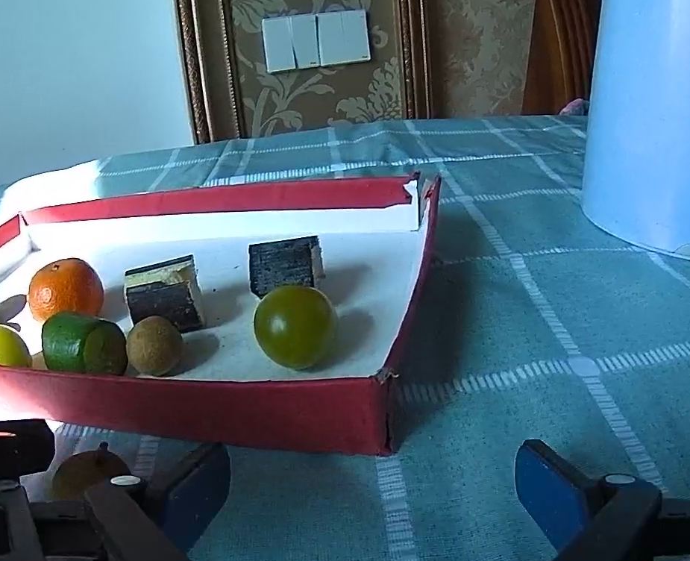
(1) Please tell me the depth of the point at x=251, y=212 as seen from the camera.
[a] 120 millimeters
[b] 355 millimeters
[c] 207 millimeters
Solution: [b]
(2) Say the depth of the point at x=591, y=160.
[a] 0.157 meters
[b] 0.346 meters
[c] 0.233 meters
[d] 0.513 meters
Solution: [b]
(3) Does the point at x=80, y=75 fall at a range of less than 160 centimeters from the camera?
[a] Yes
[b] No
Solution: [a]
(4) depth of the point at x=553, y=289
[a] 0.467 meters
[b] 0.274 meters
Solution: [b]
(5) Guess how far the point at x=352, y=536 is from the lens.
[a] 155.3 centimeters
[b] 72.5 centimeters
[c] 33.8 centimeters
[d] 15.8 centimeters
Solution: [d]
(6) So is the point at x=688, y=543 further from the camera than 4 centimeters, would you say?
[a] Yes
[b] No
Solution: [a]
